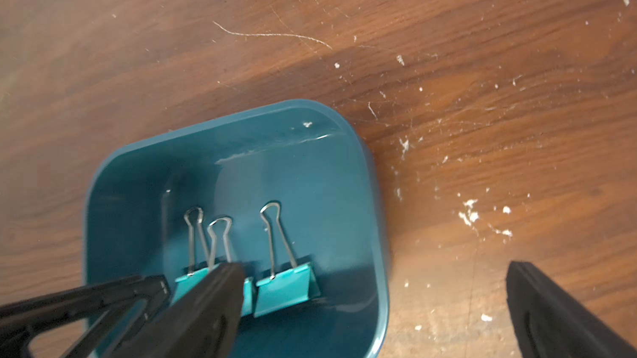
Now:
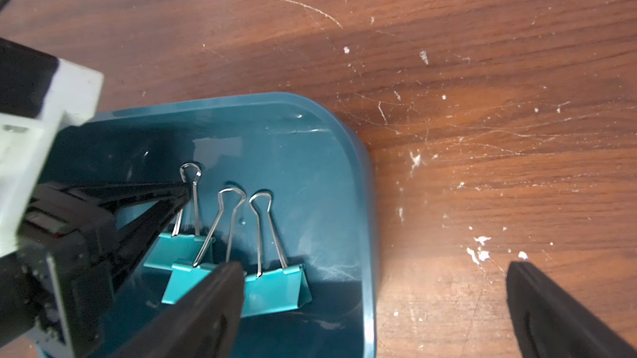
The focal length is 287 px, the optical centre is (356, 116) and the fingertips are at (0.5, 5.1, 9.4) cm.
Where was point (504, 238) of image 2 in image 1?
[488, 197]
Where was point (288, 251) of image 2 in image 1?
[296, 253]
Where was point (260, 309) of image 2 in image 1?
[271, 307]
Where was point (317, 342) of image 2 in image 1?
[337, 325]
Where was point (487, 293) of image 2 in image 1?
[482, 250]
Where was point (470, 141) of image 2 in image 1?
[447, 121]
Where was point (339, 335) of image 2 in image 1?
[358, 315]
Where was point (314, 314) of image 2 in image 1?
[332, 301]
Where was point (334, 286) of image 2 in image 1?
[349, 272]
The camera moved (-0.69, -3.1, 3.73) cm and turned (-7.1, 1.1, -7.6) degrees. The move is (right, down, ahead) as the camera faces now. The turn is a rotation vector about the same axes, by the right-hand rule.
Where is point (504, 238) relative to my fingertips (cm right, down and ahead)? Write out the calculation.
In image 1: (488, 197)
Lens distortion: small
Without the rotation = (488, 197) rotated by (7.1, -1.1, 7.6) degrees = (469, 175)
Shift in y = 175 - 238 = -63 px
Pixels from centre = 175 - 116 = 59 px
Depth = (focal length · move down - pixels from centre · move ahead) / shift = (287 · (-3.1) - 59 · 3.73) / (-63) = (-889.7 - 220.07) / (-63) = -1109.77 / (-63) = 17.6 cm
Right of the camera ≈ 9.1 cm
Down from the camera ≈ 7.0 cm
Offset = (right, down, depth) - fingertips = (9.1, 7.0, 17.6) - (0.5, 5.1, 9.4) = (8.6, 1.9, 8.2) cm
Between the fingers? no
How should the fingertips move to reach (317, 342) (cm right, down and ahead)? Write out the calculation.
In image 1: (337, 325)
Lens distortion: small
Without the rotation = (337, 325) rotated by (7.1, -1.1, 7.6) degrees = (310, 271)
Shift in y = 271 - 342 = -71 px
Pixels from centre = 271 - 116 = 155 px
Depth = (focal length · move down - pixels from centre · move ahead) / shift = (287 · (-3.1) - 155 · 3.73) / (-71) = (-889.7 - 578.15) / (-71) = -1467.85 / (-71) = 20.7 cm
Right of the camera ≈ -2.9 cm
Down from the camera ≈ 15.3 cm
Offset = (right, down, depth) - fingertips = (-2.9, 15.3, 20.7) - (0.5, 5.1, 9.4) = (-3.4, 10.2, 11.3) cm
Between the fingers? no
